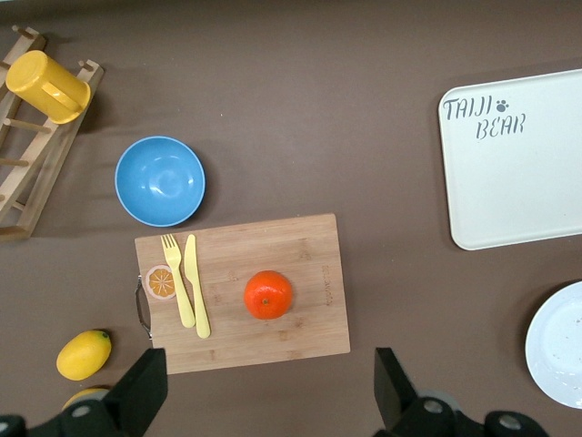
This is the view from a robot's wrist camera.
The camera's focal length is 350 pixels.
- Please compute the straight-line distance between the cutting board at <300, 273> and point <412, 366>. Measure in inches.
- 10.1 inches
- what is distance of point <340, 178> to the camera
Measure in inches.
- 22.7 inches
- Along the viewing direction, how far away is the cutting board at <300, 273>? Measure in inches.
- 22.8 inches
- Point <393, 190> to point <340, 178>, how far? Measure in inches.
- 3.5 inches
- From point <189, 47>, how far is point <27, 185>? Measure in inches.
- 13.4 inches
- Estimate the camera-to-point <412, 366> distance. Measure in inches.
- 23.9 inches
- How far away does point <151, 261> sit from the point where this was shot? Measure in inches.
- 22.6 inches
